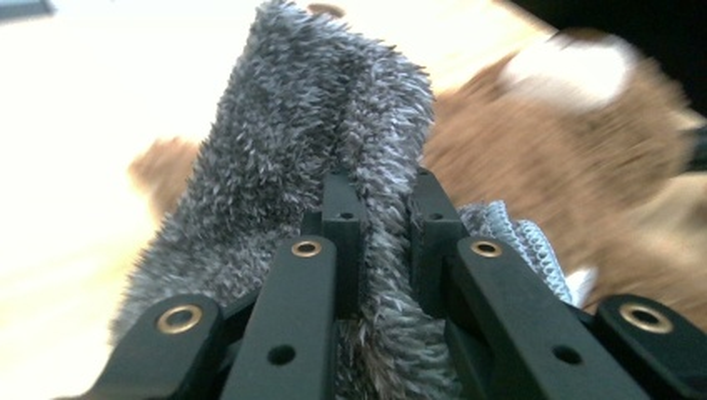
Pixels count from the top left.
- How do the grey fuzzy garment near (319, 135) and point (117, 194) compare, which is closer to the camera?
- The grey fuzzy garment near (319, 135)
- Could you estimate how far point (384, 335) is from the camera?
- 78mm
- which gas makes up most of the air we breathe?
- nitrogen
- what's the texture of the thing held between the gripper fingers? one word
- fuzzy
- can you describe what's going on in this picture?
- a black gripper is pinching a piece of grey fluffy fabric. behind it there's a blurry brown furry thing that looks like a stuffed toy, lying on a pale surface. the left side of the view is very bright and washed out.
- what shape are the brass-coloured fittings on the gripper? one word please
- round
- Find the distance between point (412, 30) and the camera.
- 405mm
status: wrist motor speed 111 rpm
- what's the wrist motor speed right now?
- 111 rpm
